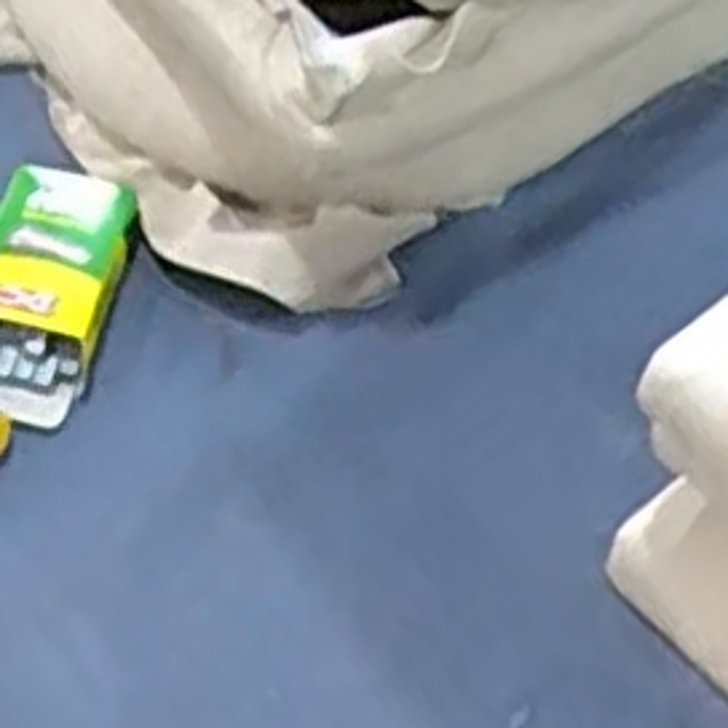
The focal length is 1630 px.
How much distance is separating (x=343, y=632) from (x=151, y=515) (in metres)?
0.11

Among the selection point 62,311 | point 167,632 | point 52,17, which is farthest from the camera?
point 52,17

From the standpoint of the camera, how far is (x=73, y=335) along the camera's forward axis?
896 millimetres

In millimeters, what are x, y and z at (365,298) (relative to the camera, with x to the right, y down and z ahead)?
(1, -38, 951)

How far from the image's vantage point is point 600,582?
848mm

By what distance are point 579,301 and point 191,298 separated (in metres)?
0.23

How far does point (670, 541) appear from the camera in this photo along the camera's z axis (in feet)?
2.70

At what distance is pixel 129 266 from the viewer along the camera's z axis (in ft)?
3.10

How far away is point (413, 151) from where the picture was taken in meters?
0.89

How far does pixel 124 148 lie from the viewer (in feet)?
3.27

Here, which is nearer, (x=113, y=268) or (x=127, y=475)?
(x=127, y=475)

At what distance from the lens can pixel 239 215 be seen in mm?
947

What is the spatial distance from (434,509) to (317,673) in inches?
4.43

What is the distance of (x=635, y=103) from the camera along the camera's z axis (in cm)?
102.3

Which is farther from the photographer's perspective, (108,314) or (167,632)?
(108,314)

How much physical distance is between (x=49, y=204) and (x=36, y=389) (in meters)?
0.11

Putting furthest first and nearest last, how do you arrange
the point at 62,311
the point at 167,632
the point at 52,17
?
the point at 52,17, the point at 62,311, the point at 167,632

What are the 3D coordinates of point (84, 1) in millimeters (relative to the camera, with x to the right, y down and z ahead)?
(-183, -236, 1039)

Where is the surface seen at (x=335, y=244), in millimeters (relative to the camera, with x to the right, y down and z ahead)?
(-16, -69, 949)

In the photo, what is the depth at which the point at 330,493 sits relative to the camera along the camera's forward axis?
2.838 ft

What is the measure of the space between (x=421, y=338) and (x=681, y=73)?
26.3cm

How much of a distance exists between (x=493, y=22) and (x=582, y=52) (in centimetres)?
6.4
